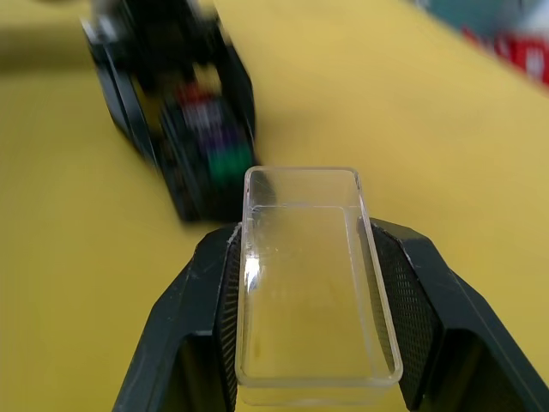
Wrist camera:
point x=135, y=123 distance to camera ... 16.6 cm
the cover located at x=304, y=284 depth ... 8.4 cm
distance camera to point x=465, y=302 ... 6.1 cm
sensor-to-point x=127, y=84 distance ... 17.3 cm
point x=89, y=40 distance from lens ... 17.9 cm
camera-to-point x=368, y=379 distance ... 6.4 cm
